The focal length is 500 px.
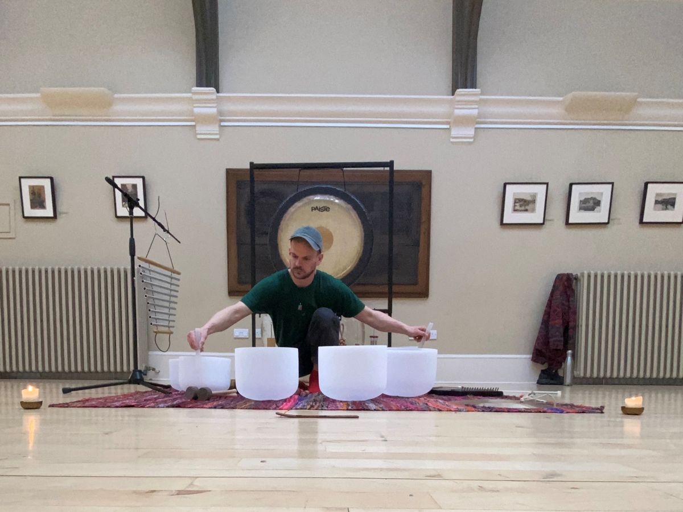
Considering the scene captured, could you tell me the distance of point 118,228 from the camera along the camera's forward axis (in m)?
3.53

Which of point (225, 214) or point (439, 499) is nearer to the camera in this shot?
point (439, 499)

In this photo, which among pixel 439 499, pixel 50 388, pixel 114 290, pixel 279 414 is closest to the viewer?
pixel 439 499

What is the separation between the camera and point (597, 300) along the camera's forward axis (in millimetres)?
3424

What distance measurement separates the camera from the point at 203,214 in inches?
139

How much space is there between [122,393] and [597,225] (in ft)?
10.6

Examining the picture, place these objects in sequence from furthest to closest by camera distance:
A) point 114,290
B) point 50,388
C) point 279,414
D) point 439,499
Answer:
point 114,290, point 50,388, point 279,414, point 439,499

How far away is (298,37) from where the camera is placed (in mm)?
3590

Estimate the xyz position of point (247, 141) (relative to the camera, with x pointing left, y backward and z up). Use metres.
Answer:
(0.67, -3.55, 0.81)

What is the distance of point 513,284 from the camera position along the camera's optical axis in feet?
11.7

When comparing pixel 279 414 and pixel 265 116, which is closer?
pixel 279 414

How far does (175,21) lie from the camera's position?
3.55 metres

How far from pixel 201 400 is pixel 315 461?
1057mm

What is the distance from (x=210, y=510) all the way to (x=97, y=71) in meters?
3.62

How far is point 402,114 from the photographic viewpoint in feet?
11.6

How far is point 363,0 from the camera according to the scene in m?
3.60

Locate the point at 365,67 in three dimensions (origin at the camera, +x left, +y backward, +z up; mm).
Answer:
(-174, -3592, 1354)

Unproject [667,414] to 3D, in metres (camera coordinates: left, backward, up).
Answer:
(-1.28, -1.97, -0.62)

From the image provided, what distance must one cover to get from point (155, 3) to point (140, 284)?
6.59ft

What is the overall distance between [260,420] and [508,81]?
307 cm

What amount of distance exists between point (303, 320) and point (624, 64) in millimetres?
3128

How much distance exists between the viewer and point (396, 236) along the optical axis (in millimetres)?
3537
